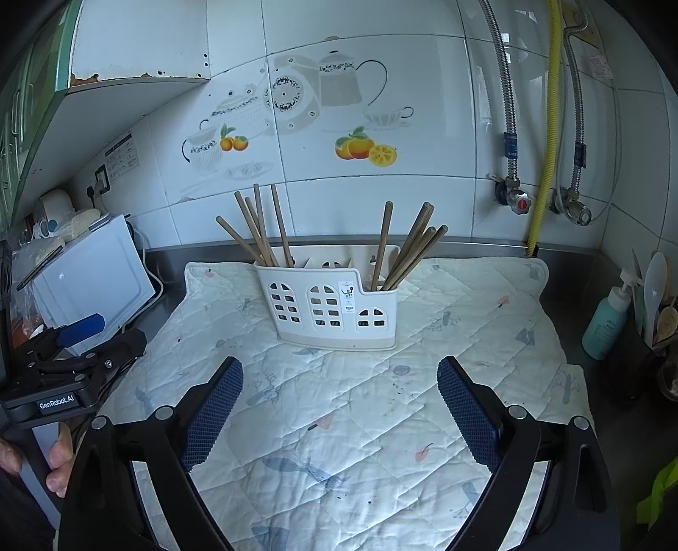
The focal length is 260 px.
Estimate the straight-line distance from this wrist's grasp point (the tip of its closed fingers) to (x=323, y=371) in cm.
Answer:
24.4

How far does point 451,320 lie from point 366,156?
0.30 m

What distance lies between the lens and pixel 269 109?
0.36 m

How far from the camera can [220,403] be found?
0.293ft

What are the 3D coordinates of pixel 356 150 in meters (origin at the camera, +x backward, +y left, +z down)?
(-0.382, -0.029, -0.224)

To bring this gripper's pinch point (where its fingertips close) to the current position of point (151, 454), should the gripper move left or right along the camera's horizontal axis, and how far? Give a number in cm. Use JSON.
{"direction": "left", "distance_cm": 5.4}

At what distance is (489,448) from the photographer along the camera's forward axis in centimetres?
6.2

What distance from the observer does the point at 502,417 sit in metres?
0.07

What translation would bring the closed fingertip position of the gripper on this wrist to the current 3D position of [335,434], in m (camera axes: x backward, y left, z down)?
(-0.145, 0.004, 0.136)

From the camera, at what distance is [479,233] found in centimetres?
40.9

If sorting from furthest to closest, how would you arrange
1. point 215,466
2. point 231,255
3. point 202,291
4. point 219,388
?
1. point 202,291
2. point 231,255
3. point 215,466
4. point 219,388

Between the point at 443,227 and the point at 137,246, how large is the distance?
76.6 cm

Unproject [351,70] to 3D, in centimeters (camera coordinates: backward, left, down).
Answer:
(-30.2, -2.1, -34.1)

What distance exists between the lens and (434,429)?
10.16 inches

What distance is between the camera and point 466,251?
40.6 centimetres

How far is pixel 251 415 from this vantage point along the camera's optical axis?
302 millimetres

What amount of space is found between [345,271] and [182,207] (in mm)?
455

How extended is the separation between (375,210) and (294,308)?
0.716ft

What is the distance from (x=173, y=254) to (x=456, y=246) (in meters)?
0.65

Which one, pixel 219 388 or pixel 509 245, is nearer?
pixel 219 388

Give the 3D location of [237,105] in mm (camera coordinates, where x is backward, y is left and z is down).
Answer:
(-363, 183, -331)

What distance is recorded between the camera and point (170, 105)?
0.37 metres

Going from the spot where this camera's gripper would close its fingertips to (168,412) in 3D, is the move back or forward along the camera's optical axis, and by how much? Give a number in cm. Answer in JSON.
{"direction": "back", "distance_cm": 6.1}

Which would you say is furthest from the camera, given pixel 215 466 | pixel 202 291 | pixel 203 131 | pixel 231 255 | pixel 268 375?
pixel 202 291

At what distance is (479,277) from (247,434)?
440mm

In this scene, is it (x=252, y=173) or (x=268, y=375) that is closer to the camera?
(x=268, y=375)

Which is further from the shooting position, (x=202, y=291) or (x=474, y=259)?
(x=202, y=291)
